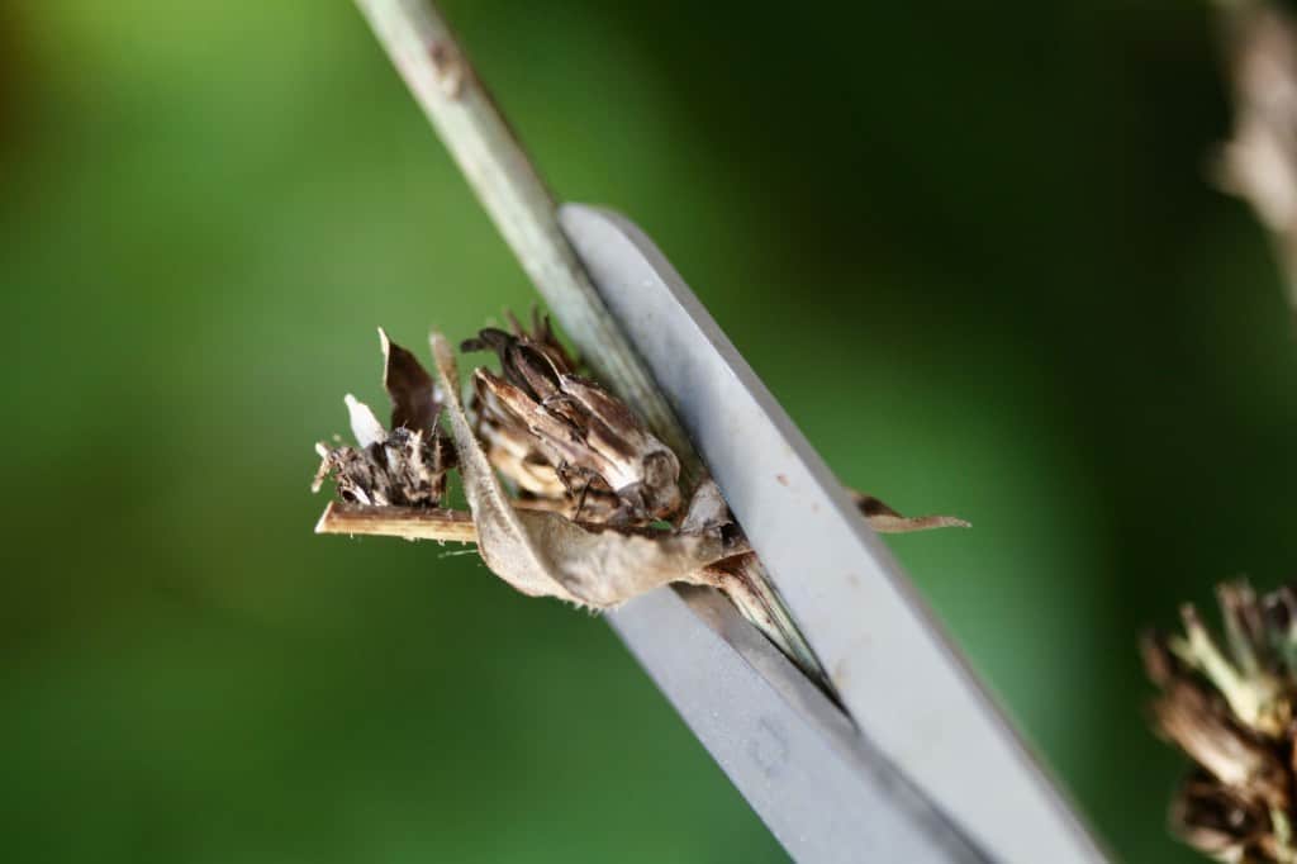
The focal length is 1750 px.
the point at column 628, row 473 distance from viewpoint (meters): 0.109
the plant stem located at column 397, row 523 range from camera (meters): 0.109
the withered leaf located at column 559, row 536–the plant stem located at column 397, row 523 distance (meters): 0.010
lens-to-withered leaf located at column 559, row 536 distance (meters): 0.107
